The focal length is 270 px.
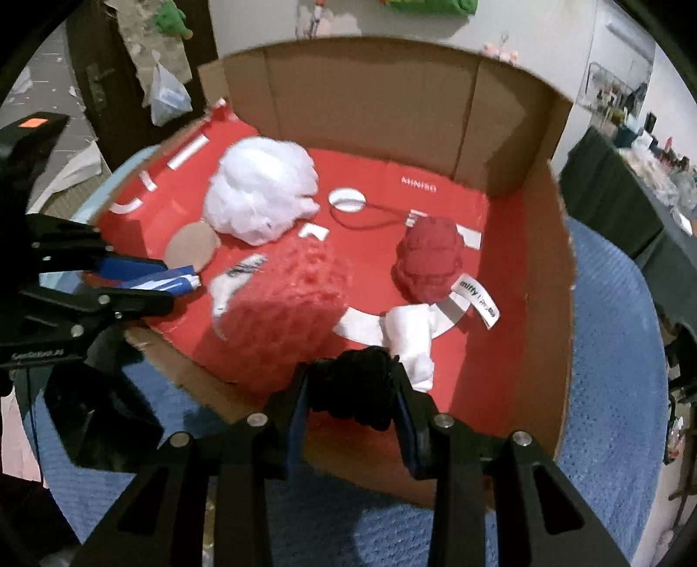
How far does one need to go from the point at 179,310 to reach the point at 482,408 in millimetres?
205

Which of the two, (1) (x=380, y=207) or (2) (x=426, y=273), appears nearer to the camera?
(2) (x=426, y=273)

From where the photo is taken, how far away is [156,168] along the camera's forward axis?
20.1cm

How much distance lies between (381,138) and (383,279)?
0.16 meters

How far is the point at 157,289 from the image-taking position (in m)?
0.14

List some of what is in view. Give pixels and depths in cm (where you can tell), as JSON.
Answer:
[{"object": "blue knitted mat", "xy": [610, 349]}, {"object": "box", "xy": [370, 100], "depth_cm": 19.9}]

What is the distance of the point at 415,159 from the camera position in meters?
0.24

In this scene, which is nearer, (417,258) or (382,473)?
(382,473)

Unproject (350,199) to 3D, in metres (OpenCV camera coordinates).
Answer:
(0.001, -0.091, 0.224)

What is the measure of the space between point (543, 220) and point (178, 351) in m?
0.25

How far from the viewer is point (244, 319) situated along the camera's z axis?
0.395 ft

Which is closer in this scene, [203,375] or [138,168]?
[203,375]

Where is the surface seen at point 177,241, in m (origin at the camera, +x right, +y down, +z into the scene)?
(-0.147, -0.053, 0.191)

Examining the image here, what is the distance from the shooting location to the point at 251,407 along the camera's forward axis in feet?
0.39

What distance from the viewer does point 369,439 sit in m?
0.13

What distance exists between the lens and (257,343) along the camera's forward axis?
0.12 metres

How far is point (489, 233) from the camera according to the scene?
20.2 centimetres

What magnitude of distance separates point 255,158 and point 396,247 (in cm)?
12.1
